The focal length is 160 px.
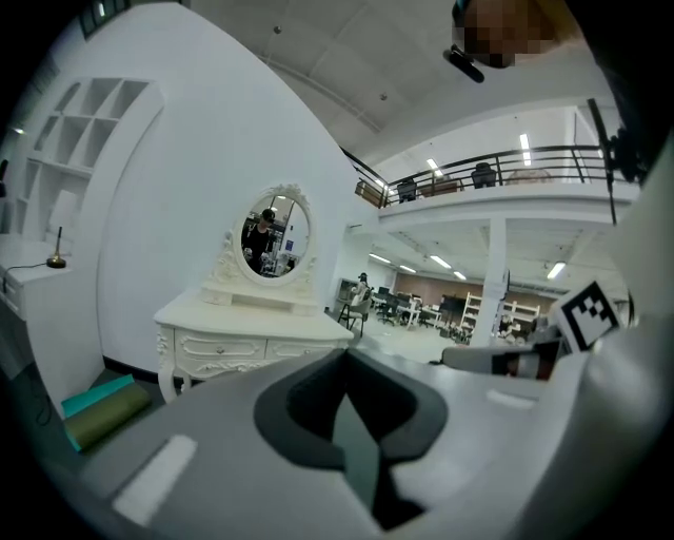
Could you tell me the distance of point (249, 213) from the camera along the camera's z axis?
877mm

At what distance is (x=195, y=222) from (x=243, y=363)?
2.659ft

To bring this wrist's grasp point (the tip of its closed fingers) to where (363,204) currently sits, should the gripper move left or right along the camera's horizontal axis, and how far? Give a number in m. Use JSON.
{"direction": "right", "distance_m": 0.472}

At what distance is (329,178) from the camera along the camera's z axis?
3.731ft

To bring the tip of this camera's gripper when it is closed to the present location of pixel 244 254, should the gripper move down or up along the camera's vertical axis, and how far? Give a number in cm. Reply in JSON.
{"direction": "up", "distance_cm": 15.8}

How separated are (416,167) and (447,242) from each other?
2434 millimetres

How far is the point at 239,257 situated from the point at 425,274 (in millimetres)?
5921

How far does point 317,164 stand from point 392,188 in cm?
308.5

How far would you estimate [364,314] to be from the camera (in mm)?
2839

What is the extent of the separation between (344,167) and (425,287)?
211.65 inches

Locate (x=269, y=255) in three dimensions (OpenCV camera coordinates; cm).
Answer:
(-49.0, -10.7, 102.7)

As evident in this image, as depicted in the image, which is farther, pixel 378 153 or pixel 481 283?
pixel 481 283

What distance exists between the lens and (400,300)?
5.083 meters

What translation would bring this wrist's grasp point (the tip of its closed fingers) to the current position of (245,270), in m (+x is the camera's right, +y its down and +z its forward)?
(-0.592, -0.059, 0.783)

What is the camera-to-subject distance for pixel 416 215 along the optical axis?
2.631 m

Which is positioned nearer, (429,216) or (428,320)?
(429,216)

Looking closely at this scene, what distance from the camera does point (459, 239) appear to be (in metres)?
3.033

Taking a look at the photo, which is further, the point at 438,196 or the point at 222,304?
the point at 438,196

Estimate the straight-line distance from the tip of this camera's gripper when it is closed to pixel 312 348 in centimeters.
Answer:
75.8

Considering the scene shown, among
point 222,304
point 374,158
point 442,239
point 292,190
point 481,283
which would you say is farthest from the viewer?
point 481,283

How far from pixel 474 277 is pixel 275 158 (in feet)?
21.512

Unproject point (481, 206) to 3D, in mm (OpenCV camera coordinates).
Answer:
(1985, -922, 1717)

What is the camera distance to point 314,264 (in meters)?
1.145

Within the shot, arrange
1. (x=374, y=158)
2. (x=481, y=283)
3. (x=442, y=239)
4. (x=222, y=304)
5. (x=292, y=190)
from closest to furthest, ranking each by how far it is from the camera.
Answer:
(x=222, y=304)
(x=292, y=190)
(x=442, y=239)
(x=374, y=158)
(x=481, y=283)

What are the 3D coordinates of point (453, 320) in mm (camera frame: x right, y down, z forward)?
(4105, 1778, 4988)

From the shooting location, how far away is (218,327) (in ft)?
1.734

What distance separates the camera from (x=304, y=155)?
100.4 cm
